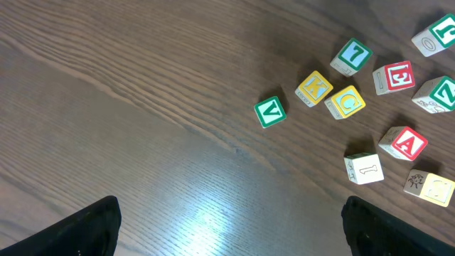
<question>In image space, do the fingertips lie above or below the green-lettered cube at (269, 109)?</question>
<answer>Below</answer>
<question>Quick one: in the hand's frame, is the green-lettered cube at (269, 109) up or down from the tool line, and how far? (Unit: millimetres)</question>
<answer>down 31</answer>
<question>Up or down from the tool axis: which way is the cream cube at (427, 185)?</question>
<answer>down</answer>
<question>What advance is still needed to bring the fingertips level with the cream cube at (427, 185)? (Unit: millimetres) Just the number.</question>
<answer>131</answer>
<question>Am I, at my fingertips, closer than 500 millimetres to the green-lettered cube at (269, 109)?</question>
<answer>Yes</answer>
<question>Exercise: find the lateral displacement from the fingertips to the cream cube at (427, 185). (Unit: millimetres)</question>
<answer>right 223</answer>
